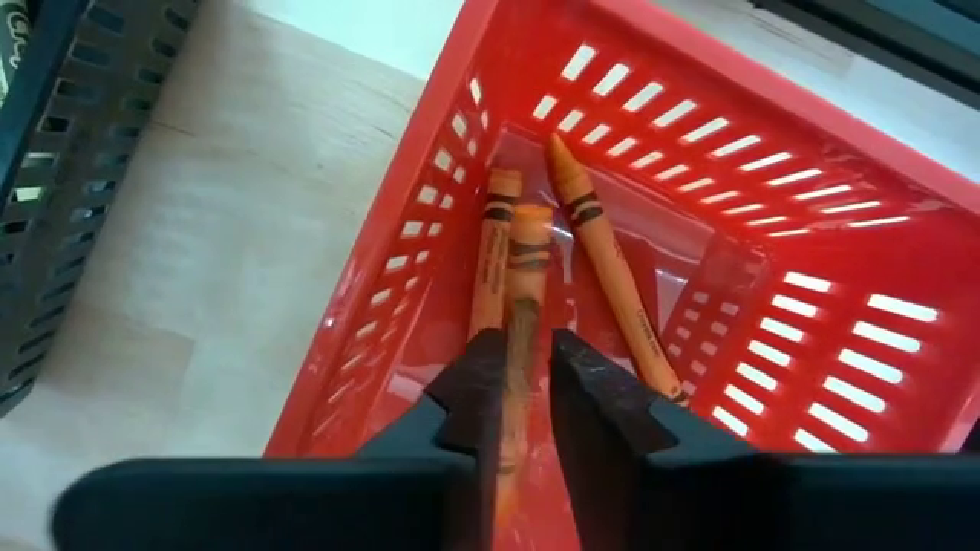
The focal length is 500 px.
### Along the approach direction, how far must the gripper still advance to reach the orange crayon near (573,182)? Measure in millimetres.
Roughly 32 mm.

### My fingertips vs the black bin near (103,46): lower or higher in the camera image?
Lower.

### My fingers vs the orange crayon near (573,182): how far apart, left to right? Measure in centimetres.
Right by 1.2 cm.

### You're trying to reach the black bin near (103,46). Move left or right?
Left.

